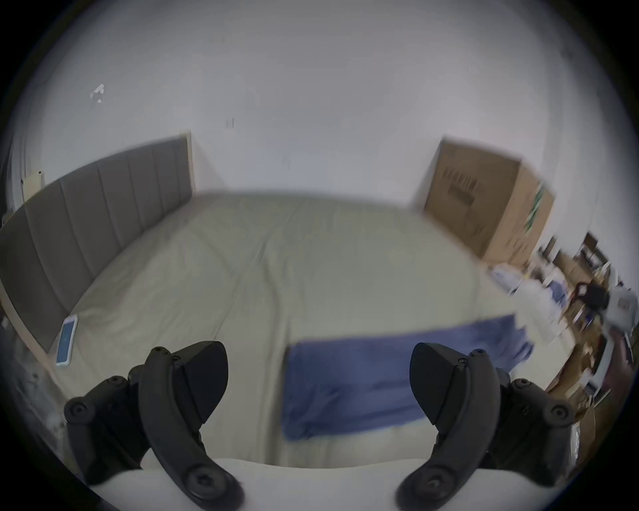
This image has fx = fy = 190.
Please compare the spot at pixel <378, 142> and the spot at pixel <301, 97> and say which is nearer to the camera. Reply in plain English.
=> The spot at pixel <301, 97> is in front.
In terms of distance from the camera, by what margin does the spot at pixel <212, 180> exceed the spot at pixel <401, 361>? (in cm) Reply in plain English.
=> Around 67.7 centimetres deeper.
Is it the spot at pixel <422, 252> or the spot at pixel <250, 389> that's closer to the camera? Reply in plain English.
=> The spot at pixel <250, 389> is the nearer one.
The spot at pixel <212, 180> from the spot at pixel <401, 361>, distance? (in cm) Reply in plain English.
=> I'd say 125.2 centimetres.
